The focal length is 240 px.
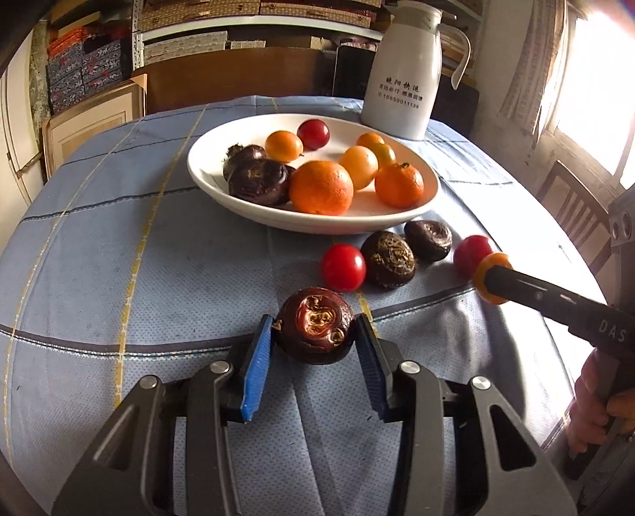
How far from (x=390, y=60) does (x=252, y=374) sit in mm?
493

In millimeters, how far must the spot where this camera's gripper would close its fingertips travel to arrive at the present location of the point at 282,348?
24

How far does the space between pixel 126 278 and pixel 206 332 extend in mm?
83

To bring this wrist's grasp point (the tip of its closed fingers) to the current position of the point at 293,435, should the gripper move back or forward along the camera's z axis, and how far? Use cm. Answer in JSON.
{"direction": "back", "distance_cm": 3.2}

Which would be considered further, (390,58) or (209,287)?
(390,58)

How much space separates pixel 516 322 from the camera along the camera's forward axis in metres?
0.154

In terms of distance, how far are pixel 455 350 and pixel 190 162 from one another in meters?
0.250

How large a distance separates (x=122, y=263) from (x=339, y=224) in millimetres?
170

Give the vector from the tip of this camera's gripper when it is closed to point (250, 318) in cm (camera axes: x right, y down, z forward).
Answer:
(-3.8, 0.0, 0.9)

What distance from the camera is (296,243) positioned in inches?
7.25

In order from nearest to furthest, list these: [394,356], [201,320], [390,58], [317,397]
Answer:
[394,356], [317,397], [201,320], [390,58]

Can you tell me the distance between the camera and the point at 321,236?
7.57 inches

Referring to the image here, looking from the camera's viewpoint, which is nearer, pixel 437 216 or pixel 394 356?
pixel 394 356

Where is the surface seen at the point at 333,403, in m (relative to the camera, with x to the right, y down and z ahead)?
(0.010, 0.074, 0.112)

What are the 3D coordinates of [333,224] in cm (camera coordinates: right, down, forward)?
(1.2, -2.2, 14.7)

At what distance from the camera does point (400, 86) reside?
333 millimetres

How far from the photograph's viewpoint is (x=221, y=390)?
67 mm

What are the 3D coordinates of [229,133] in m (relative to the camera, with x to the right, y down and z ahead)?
(-0.103, -0.155, 0.254)

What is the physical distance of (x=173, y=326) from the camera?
0.128 meters

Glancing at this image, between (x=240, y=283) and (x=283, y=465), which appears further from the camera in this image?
(x=240, y=283)

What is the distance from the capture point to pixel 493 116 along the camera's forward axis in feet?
3.312

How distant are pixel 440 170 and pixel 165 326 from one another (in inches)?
15.62

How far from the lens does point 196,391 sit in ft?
0.203

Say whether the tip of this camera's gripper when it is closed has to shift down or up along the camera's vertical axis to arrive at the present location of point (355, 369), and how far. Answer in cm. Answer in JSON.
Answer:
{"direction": "down", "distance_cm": 2.6}

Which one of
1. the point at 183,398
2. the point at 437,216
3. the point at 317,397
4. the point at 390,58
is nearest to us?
the point at 183,398

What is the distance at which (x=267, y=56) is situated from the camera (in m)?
0.795

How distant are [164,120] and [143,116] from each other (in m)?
0.643
